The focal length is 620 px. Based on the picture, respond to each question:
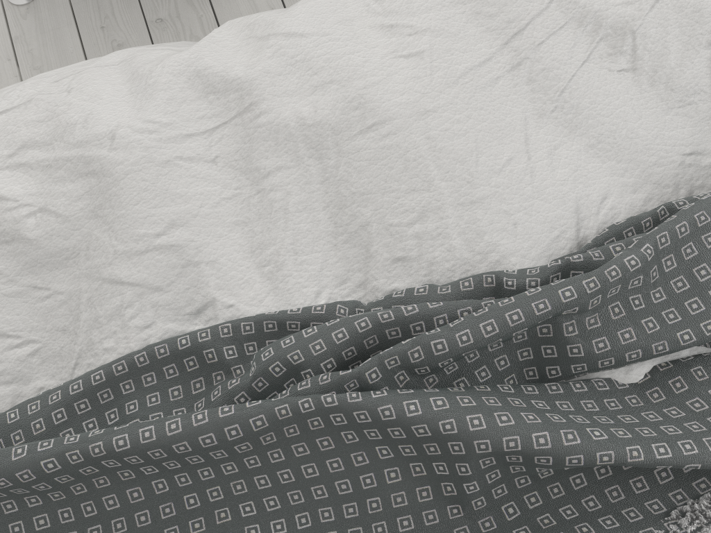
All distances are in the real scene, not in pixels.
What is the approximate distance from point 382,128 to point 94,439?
398 millimetres

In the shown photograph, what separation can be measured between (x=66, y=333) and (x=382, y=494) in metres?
0.37

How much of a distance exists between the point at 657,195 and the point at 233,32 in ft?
1.70

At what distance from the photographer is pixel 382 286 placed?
61 centimetres

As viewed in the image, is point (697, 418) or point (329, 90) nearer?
point (697, 418)

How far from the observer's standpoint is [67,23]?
1325mm

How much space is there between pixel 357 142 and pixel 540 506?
0.39 m

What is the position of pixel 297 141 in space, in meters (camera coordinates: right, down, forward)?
(-0.06, -0.13, 0.66)

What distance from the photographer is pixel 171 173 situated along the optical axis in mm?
653

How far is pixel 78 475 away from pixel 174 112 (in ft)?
1.27

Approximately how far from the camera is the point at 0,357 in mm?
644

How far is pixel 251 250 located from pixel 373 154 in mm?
160

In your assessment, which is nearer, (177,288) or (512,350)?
(512,350)

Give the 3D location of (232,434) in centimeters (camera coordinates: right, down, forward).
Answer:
(-10, 14, 52)

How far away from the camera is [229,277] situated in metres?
0.63

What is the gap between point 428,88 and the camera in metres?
0.64

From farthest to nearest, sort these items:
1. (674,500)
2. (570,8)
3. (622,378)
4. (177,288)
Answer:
(570,8) > (177,288) > (622,378) > (674,500)

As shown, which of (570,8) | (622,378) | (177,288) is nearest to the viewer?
(622,378)

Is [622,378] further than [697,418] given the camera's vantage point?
Yes

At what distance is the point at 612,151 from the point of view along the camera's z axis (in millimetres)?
639

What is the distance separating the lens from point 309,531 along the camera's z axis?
0.53 metres

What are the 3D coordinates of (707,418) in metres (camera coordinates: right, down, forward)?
(0.29, 0.13, 0.51)

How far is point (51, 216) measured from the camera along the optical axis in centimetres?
67
